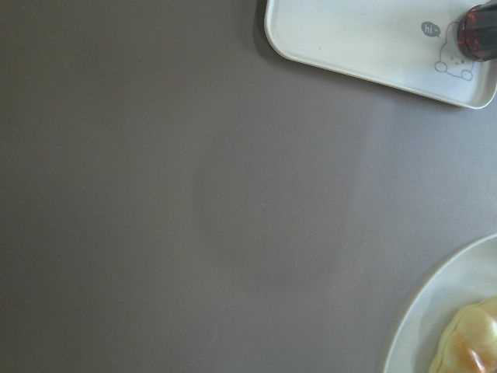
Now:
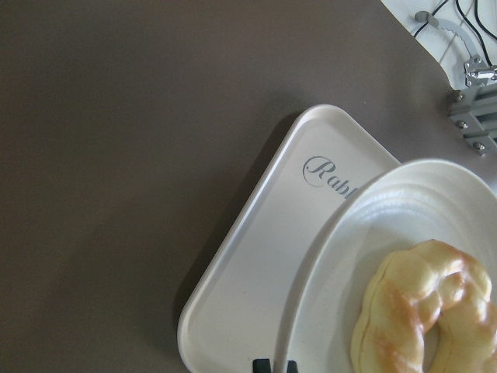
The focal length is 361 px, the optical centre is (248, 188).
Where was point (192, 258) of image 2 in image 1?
[252, 13]
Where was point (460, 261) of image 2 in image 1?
out of view
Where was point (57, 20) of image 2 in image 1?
out of view
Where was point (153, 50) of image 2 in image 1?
out of view
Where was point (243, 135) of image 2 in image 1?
out of view
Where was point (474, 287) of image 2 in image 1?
out of view
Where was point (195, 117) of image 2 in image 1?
out of view
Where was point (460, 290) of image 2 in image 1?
out of view
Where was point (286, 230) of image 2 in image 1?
out of view
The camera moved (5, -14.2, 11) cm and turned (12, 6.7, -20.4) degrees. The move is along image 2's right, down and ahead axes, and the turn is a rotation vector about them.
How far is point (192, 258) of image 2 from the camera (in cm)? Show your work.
In image 1: (252, 13)
Lens distortion: small
With the camera's turn undone = (252, 13) rotated by (-12, -6.7, 20.4) degrees = (255, 102)
Disparity in y = 102 − 258 = -156 px
Pixels from centre = 102 − 188 = -86 px
Depth = (focal length × move down − pixels from centre × move ahead) ÷ disparity = (361 × (-14.2) − (-86) × 11) ÷ (-156) = (-5126.2 − (-946)) ÷ (-156) = -4180.2 ÷ (-156) = 26.8 cm
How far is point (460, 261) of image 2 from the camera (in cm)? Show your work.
In image 1: out of view, so can't triangulate
Depth by eye ≈ 19.5 cm
